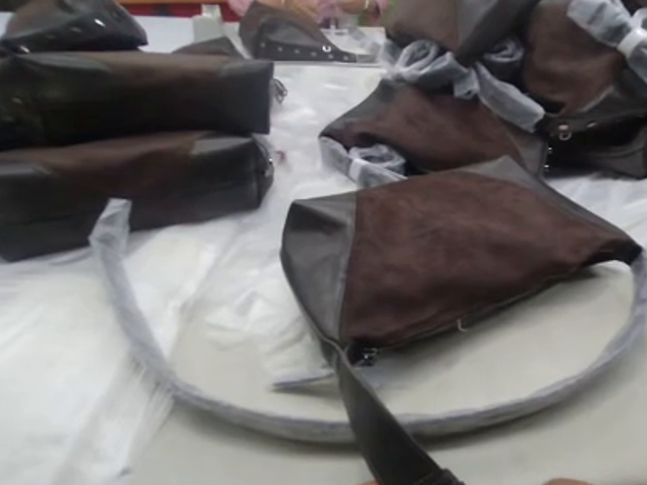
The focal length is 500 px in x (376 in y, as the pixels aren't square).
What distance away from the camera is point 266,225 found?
1.997 ft

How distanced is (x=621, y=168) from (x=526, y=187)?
264 millimetres

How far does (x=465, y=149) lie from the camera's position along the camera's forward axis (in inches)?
24.03

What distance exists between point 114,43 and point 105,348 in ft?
2.13

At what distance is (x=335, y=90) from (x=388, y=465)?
0.92 meters

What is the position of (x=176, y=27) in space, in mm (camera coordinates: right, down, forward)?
(-349, -692, 1246)

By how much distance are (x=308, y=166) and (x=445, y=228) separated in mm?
336

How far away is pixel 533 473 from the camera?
1.140 ft

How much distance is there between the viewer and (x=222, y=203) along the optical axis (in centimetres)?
60.6

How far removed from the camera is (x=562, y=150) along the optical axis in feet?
2.09

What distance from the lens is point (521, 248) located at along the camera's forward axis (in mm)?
436

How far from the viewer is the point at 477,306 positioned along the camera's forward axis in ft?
1.40

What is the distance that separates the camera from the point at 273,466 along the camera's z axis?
1.229 ft

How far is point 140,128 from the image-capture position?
2.027 feet

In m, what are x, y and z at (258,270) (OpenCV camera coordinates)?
(-0.065, 0.037, 0.553)

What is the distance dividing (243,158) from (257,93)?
13.1 centimetres

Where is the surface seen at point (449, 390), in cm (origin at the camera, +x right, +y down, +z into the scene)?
(10.6, 16.2, 41.6)
